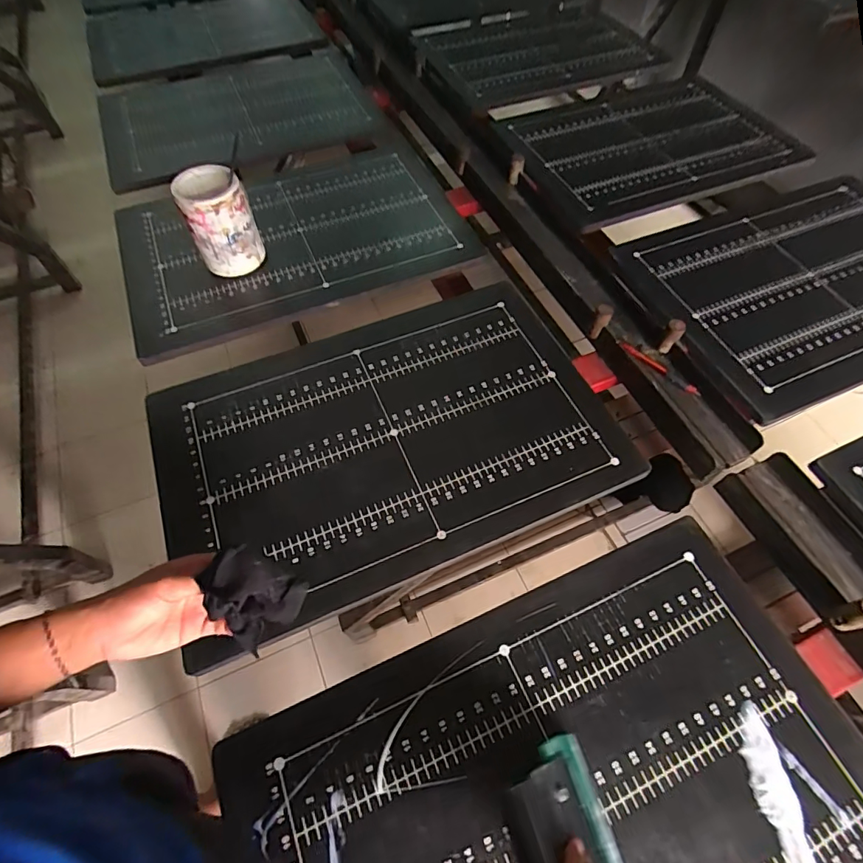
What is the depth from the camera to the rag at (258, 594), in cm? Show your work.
Opposite edges: (215, 555), (290, 625)
Real size across the view ≈ 9.2 cm
Size in the image = √((290 − 215)² + (625 − 555)²) = 103 px
Focal length ≈ 470 px
Depth = focal length × real size / size in the image = 470 × 9.2 / 103 = 42.0 cm
